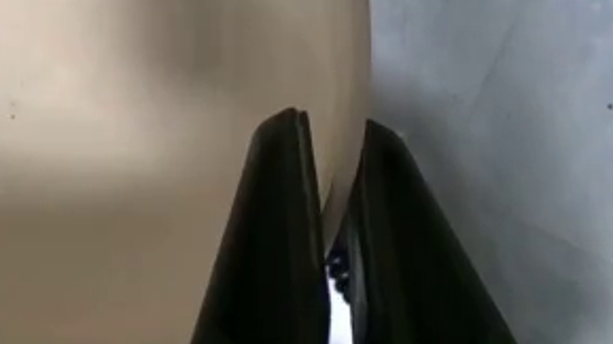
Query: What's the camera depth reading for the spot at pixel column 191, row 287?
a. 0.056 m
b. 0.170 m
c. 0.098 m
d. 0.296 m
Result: b.
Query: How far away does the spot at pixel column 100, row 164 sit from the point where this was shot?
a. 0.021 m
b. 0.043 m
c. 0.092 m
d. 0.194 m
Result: d.
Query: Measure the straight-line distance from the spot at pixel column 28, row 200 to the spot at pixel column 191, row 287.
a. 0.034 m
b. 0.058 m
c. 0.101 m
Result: b.
